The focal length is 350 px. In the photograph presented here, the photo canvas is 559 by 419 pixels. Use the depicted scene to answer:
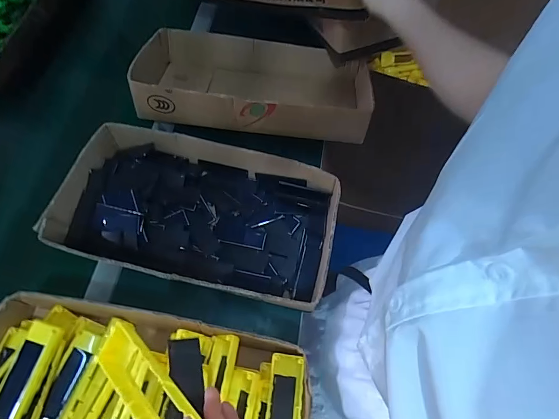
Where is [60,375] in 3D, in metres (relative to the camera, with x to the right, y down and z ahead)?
(-0.295, 0.223, 0.467)

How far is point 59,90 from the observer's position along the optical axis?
933mm

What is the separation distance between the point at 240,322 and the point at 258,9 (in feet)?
1.923

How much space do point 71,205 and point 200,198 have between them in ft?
0.672

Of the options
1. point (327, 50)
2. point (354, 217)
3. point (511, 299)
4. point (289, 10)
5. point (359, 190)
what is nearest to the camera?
point (511, 299)

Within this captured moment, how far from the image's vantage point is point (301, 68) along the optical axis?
73.8 centimetres

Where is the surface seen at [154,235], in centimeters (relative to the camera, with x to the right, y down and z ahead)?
(-20.0, 4.2, 55.5)

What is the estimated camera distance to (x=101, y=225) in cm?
55.6

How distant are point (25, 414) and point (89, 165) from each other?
367 millimetres

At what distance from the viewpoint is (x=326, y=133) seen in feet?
2.021

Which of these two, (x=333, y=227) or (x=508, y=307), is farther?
(x=333, y=227)

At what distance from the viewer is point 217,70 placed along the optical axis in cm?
76.4

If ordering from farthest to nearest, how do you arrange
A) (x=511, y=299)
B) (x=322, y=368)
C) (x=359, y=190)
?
(x=359, y=190)
(x=322, y=368)
(x=511, y=299)

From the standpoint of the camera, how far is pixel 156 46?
732 mm

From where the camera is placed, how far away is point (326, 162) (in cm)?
98.6

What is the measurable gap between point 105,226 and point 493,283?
0.535 metres

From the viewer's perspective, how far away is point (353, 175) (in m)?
1.017

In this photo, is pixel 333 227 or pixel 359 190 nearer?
pixel 333 227

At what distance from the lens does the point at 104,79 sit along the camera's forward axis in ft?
3.278

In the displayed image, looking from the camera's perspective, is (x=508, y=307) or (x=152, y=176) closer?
(x=508, y=307)

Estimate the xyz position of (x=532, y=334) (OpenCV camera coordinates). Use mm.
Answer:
(131, 65, 180)

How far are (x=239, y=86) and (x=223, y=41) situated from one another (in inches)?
3.96

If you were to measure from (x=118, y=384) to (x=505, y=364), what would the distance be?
0.958ft
